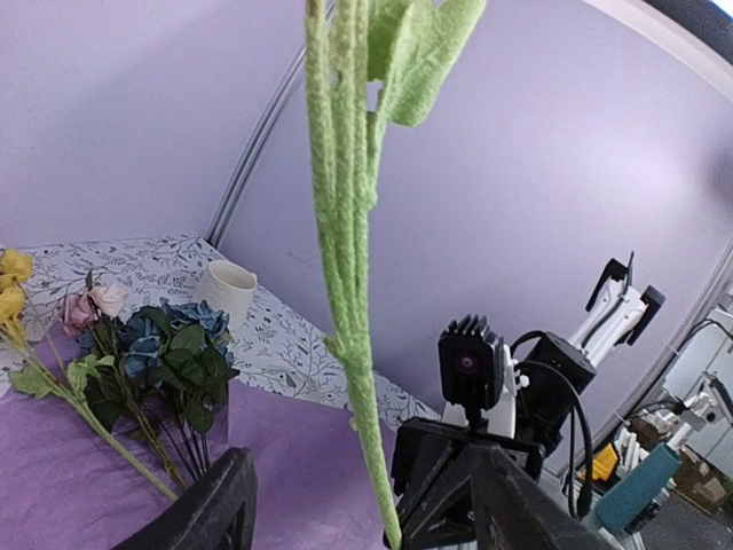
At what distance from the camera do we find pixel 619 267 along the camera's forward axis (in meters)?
0.418

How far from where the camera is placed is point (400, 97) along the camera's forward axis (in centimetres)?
10.3

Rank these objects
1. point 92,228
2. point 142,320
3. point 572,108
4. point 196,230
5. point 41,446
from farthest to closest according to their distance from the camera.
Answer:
point 196,230 → point 572,108 → point 92,228 → point 142,320 → point 41,446

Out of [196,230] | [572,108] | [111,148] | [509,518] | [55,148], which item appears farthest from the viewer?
[196,230]

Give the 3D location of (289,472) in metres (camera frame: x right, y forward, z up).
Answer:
(-0.091, 0.430, -0.248)

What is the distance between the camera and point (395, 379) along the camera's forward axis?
84.7 centimetres

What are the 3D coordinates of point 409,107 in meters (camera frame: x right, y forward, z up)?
(0.013, 0.105, 0.047)

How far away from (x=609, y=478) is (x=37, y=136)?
4.464 feet

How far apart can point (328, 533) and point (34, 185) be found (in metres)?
0.630

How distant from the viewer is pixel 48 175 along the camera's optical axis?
0.454m

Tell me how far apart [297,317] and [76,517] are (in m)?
0.599

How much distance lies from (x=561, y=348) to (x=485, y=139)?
56.5 centimetres

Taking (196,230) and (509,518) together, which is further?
(196,230)

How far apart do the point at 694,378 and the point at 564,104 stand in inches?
25.44

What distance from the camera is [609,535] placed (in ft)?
1.906

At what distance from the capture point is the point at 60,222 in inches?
20.46

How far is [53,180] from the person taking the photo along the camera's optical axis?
0.468 m

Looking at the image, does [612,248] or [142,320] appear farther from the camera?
[612,248]

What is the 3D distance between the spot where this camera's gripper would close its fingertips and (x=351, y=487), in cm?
42.6

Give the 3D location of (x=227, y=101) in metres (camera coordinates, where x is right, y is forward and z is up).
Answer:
(-0.277, 0.716, 0.345)

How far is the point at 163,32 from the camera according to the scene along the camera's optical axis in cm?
48.5

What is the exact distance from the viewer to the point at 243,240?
93.6 cm

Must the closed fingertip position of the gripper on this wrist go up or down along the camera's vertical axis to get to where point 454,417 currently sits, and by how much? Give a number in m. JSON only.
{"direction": "down", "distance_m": 0.052}

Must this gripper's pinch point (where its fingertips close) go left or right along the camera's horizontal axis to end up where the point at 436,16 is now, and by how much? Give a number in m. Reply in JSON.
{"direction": "right", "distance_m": 0.021}

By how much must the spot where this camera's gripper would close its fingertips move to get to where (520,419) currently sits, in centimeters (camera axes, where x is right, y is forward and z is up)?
(12.3, 18.0, -6.5)

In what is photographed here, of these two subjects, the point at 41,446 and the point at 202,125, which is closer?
the point at 41,446

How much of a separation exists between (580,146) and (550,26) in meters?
0.268
